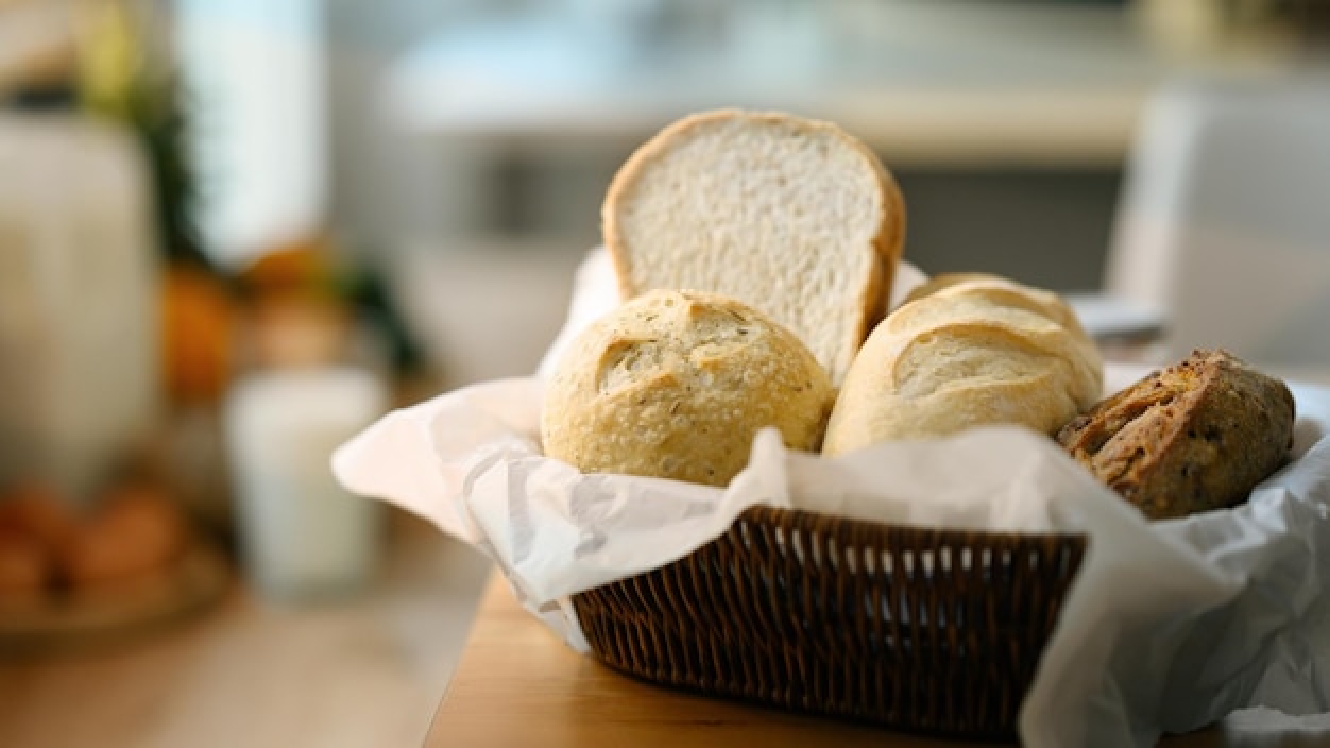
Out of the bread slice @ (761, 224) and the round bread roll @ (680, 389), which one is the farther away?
bread slice

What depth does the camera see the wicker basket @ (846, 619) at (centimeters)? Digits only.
76

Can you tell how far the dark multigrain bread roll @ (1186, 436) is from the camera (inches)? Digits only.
30

